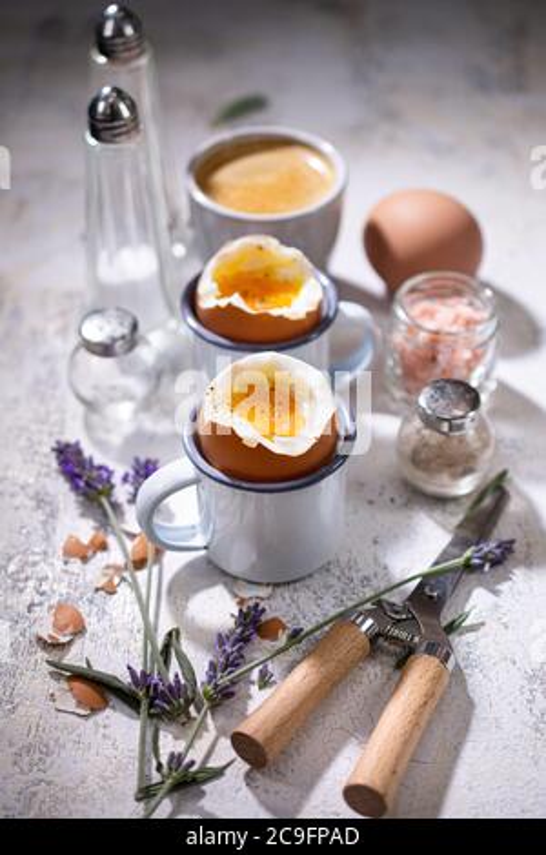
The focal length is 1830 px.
How far are the white enamel mug near x=252, y=513 and the glass jar with pink salt near x=441, y=333 from each other? Reply in plain English.
Straight line: 127 millimetres.

Compare the depth of the glass salt shaker near x=124, y=215 and the brown egg near x=270, y=433; which is closer to the camera? Reply in plain English.
The brown egg.

Camera distance of the white enamel mug near x=252, y=513? Reply in plain English.
Estimated at 636 millimetres.

From where this photo was taken, how far away is the glass jar with pink salt? Reply in plain English.
Somewhere near 716 millimetres.

Can you tell me whether the spot at x=228, y=181 or the spot at x=239, y=502 is closer to the camera? Reply in plain English.
Closer: the spot at x=239, y=502

Quick one: depth of the spot at x=492, y=535? Reply in plain English.
Looks like 680 millimetres.

